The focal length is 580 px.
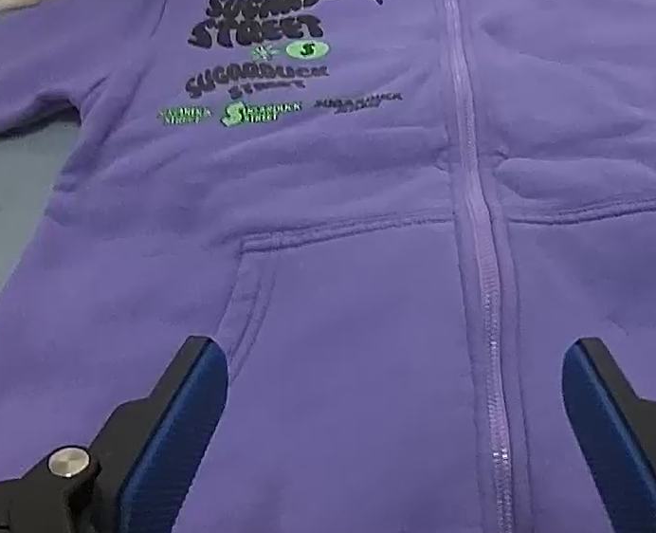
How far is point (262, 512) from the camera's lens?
0.721 feet

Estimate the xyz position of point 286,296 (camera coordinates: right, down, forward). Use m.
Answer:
(-0.020, 0.014, 0.279)

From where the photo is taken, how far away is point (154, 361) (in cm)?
26.4

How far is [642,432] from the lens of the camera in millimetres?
80

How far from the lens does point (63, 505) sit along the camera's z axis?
0.071 metres

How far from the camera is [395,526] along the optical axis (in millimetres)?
210

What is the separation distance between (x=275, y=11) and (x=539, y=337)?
12.69 inches

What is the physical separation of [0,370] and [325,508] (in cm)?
18.1

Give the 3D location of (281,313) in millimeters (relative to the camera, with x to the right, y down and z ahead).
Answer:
(-22, 22, 274)

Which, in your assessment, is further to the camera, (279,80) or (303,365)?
(279,80)

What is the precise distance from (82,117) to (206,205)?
0.135 m

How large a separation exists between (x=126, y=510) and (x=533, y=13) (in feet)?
1.424

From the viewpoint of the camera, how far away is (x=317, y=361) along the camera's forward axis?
257 millimetres

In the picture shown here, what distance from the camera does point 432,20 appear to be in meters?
0.403

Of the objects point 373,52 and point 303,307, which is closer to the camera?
point 303,307

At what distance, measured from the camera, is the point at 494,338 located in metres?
0.253

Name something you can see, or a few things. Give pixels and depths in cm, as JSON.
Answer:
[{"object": "purple zip hoodie", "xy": [320, 248], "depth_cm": 29.3}]
